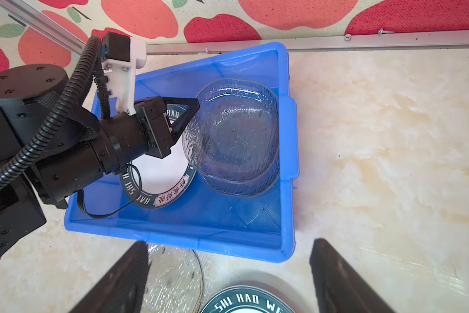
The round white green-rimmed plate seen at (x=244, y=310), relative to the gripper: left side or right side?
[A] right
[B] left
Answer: [A] right
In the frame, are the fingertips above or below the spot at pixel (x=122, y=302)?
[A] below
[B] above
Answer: [B] above
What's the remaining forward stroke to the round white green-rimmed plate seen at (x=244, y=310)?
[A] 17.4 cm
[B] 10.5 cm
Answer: [B] 10.5 cm
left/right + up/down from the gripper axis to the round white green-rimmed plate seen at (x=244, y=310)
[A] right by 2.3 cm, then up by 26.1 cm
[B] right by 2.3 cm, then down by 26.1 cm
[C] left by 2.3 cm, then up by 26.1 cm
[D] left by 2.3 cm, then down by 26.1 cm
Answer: [B] right by 2.3 cm, then down by 26.1 cm
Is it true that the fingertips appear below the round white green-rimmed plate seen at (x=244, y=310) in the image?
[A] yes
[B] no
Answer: [B] no
